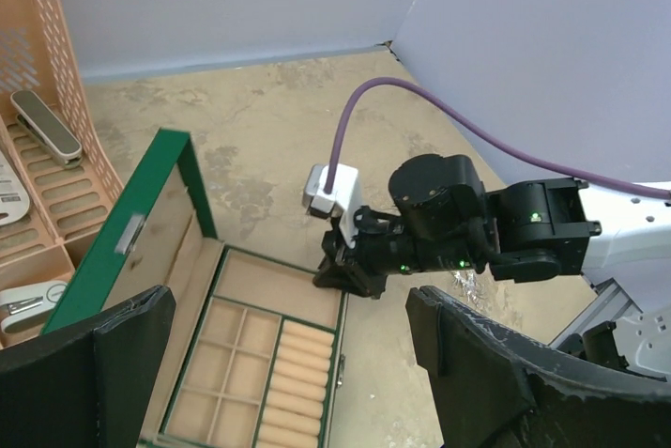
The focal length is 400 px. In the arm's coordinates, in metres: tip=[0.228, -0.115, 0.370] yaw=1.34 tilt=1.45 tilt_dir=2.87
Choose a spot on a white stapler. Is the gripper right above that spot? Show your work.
White stapler: pixel (28, 301)
Going straight down, the gripper lands at: (207, 427)
Gap right in the picture ≈ -0.189 m
Gap up in the picture ≈ 0.099 m
Picture right, in the arm's axes = (cos(yaw), sin(yaw)) = (cos(1.34), sin(1.34)) = (0.229, 0.973)
Picture up, in the arm's axes = (-sin(yaw), cos(yaw)) = (-0.973, 0.229)
Move = gap right × picture right + gap up × picture up = -0.189 × (0.229, 0.973) + 0.099 × (-0.973, 0.229) = (-0.140, -0.161) m
New position = tip + move = (0.228, -0.115) + (-0.140, -0.161) = (0.088, -0.276) m
Distance to move = √((-0.140)² + (-0.161)²) = 0.213 m
Lined up (within 0.02 m)? 0.213 ≥ 0.02, so no
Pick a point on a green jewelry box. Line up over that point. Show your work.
Green jewelry box: pixel (243, 393)
Going straight down, the gripper lands at: (207, 427)
Gap right in the picture ≈ 0.031 m
Gap up in the picture ≈ 0.033 m
Picture right, in the arm's axes = (cos(yaw), sin(yaw)) = (cos(1.34), sin(1.34)) = (0.229, 0.973)
Picture up, in the arm's axes = (-sin(yaw), cos(yaw)) = (-0.973, 0.229)
Move = gap right × picture right + gap up × picture up = 0.031 × (0.229, 0.973) + 0.033 × (-0.973, 0.229) = (-0.025, 0.038) m
New position = tip + move = (0.228, -0.115) + (-0.025, 0.038) = (0.203, -0.077) m
Distance to move = √((-0.025)² + 0.038²) = 0.045 m
Lined up before moving (within 0.02 m)? 0.045 ≥ 0.02, so no
